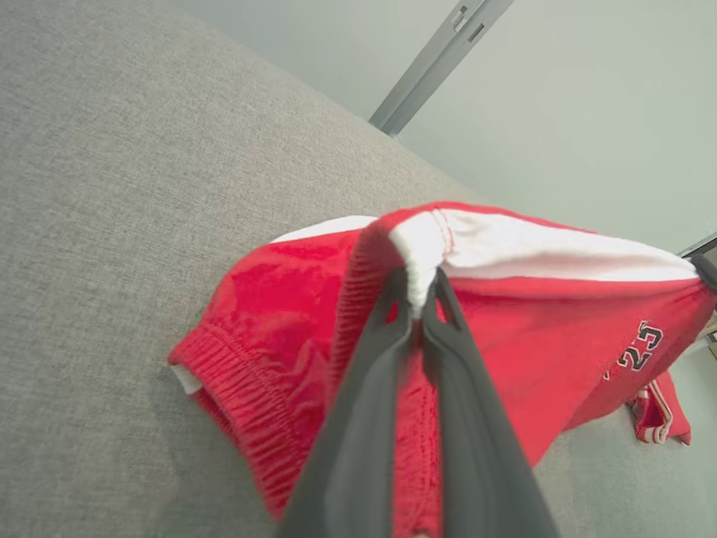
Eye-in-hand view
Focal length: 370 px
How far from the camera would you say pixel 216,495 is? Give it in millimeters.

149 mm

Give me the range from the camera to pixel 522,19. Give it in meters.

0.532 m

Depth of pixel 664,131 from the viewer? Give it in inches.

25.2 in

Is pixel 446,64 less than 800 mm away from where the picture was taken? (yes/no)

yes

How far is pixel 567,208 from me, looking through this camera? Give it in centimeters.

81.9 cm

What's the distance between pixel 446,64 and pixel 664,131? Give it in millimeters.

469 mm

